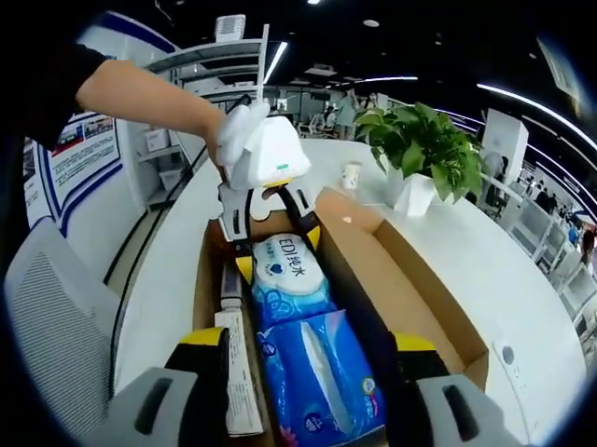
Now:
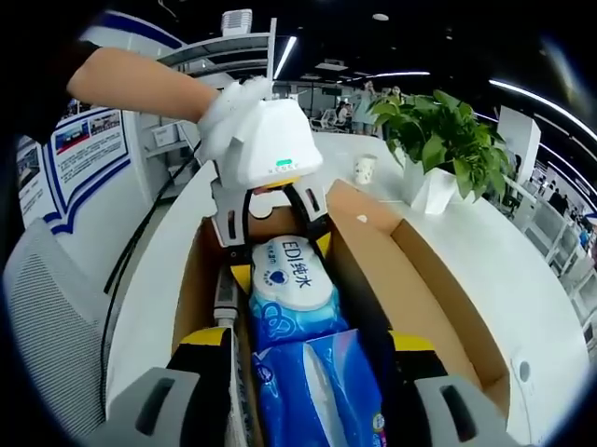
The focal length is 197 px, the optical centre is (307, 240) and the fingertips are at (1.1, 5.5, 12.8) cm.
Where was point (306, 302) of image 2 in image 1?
[301, 288]
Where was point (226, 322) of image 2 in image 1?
[231, 310]
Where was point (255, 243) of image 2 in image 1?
[255, 242]
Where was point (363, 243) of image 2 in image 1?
[349, 241]
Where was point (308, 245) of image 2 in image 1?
[301, 241]
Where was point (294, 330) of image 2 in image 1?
[292, 311]
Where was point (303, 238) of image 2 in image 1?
[297, 236]
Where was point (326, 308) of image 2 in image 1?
[319, 293]
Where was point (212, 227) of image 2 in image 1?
[218, 225]
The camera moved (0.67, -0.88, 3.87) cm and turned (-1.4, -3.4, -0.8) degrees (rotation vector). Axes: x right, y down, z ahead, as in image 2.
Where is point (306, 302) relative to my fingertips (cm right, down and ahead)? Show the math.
Match in image 1: (301, 288)
Lens distortion: too large to triangulate
Depth: about 16.4 cm
Right of the camera: about 0.0 cm
Down from the camera: about 5.3 cm
From the fingertips = (right, down, depth) - fingertips = (0.0, 5.3, 16.4) - (1.1, 5.5, 12.8) = (-1.1, -0.2, 3.6) cm
Between the fingers? no
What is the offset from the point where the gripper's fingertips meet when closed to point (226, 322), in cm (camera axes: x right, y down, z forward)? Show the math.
Match in image 1: (231, 310)
Lens distortion: too large to triangulate
Depth: about 18.0 cm
Right of the camera: about -8.4 cm
Down from the camera: about 8.5 cm
From the fingertips = (right, down, depth) - fingertips = (-8.4, 8.5, 18.0) - (1.1, 5.5, 12.8) = (-9.5, 3.0, 5.2) cm
Between the fingers? no
